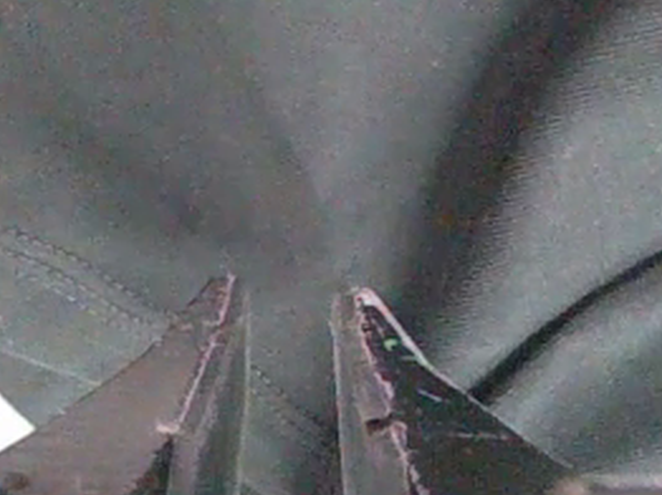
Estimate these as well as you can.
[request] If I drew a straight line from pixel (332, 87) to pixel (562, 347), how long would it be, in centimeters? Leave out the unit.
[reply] 5.4
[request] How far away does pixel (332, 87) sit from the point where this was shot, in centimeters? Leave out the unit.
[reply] 15.1
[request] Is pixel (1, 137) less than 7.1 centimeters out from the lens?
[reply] No
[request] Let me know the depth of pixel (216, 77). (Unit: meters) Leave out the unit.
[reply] 0.149
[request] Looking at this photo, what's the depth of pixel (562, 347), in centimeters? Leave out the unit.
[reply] 15.7
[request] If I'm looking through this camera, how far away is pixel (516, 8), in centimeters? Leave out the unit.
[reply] 14.5
